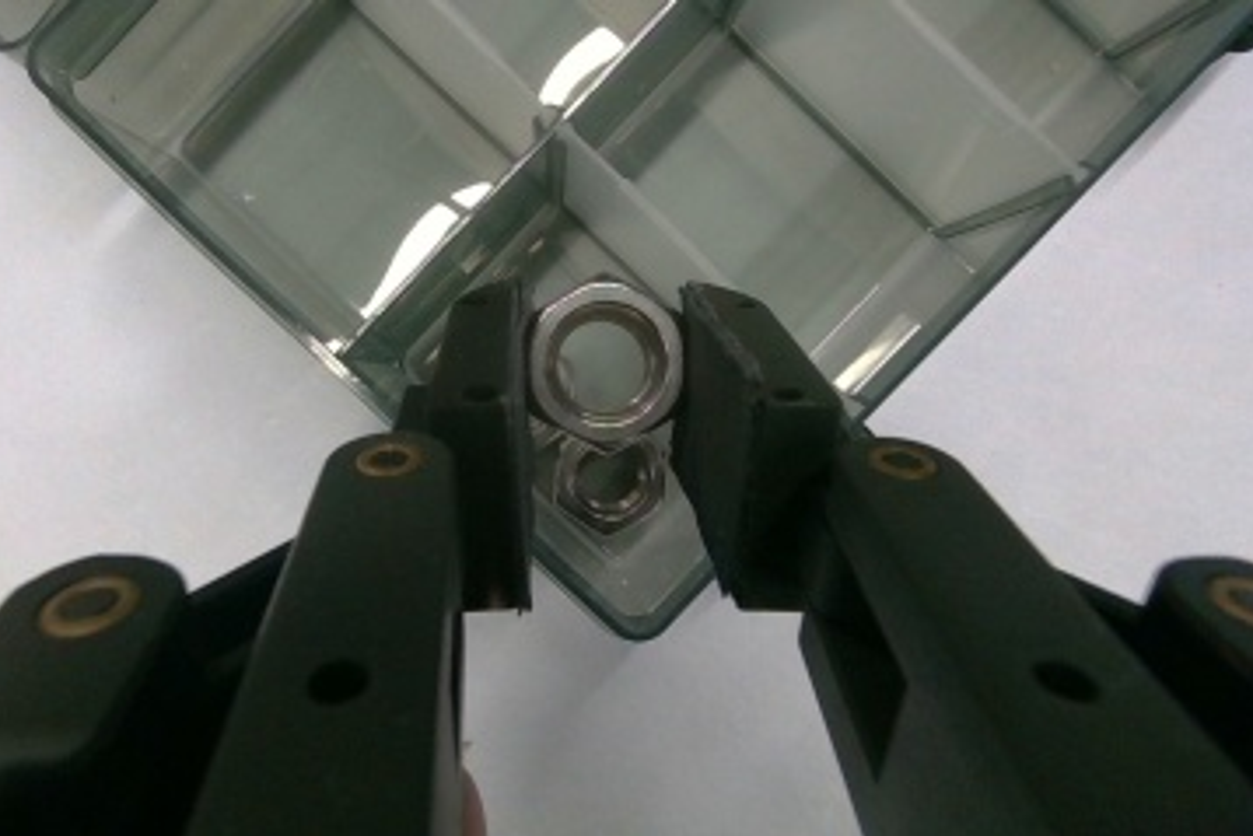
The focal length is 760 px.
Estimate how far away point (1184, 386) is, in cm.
15.5
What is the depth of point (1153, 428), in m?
0.155
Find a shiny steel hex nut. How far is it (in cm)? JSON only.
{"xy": [603, 302], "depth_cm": 10.5}
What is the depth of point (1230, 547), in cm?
15.7
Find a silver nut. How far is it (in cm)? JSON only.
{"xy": [607, 480], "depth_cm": 15.0}
